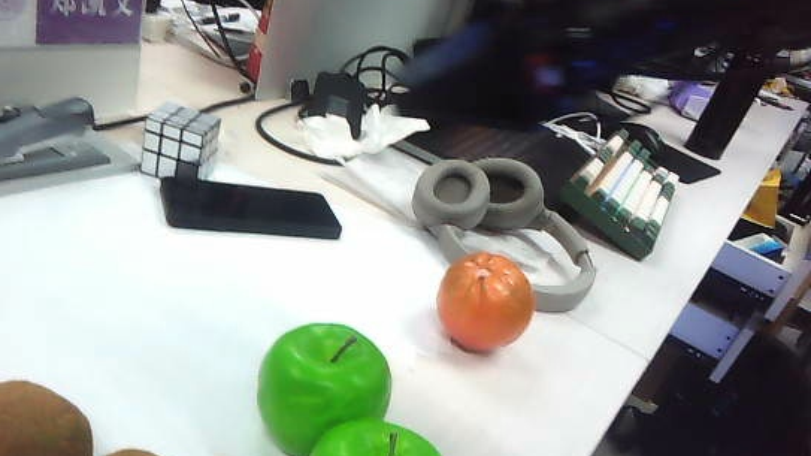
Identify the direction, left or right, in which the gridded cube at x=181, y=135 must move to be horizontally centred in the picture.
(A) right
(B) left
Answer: A
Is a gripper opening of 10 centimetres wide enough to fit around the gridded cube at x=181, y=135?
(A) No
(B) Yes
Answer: B
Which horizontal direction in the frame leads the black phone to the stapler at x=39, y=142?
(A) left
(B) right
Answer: A
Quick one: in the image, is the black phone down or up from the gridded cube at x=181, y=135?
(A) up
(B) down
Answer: B
